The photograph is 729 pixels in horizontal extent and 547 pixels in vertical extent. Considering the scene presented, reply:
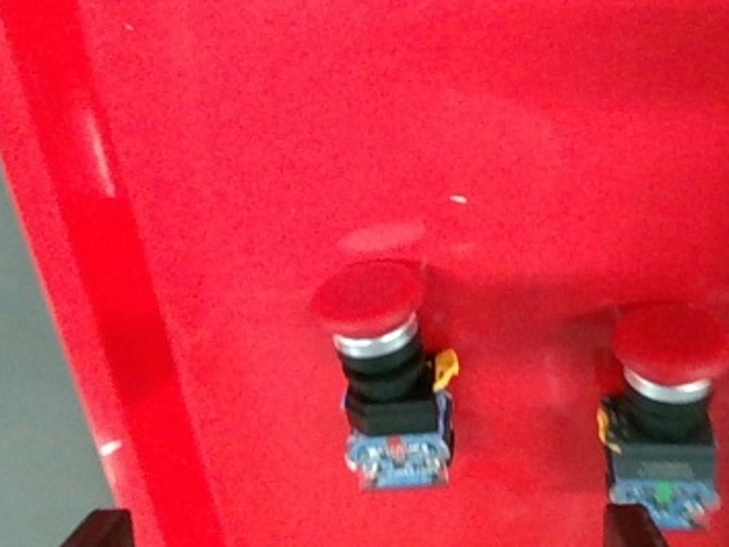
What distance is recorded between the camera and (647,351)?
25.3 centimetres

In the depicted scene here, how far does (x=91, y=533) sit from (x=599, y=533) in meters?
0.239

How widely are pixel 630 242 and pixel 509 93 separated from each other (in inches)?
2.58

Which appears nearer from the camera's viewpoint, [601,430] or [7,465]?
[601,430]

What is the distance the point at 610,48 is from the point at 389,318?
10.8 centimetres

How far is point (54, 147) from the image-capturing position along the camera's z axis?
10.14 inches

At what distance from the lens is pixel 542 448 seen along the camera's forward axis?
1.011 ft

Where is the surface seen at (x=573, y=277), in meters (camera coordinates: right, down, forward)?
(0.072, 0.001, 0.272)

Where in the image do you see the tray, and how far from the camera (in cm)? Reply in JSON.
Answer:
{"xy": [438, 23], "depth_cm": 24.0}

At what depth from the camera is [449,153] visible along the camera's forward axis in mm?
259

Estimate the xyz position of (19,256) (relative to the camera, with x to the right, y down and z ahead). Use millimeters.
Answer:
(-127, -6, 306)

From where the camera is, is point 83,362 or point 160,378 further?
point 160,378

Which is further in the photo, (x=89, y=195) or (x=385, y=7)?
(x=89, y=195)

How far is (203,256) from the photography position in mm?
293

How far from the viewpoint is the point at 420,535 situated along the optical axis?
1.114 ft

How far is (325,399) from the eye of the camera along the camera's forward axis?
12.36 inches

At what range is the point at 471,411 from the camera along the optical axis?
1.003 ft

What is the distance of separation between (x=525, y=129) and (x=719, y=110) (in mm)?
59
